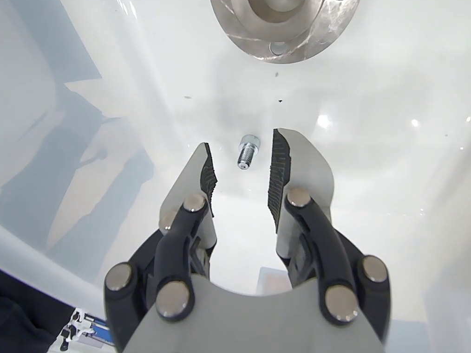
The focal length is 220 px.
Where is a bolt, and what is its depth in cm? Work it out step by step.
Location: (245, 154)
Edge pixels: (239, 168), (254, 135)
Size in pixels = sqrt((254 - 239)^2 + (168 - 135)^2) = 36 px
Physical size: about 2.3 cm
Distance = focal length * physical size / size in pixels = 220 * 2.3 / 36 = 14.1 cm
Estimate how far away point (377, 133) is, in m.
0.121
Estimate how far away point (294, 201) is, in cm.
8.4
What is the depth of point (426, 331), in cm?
11.2
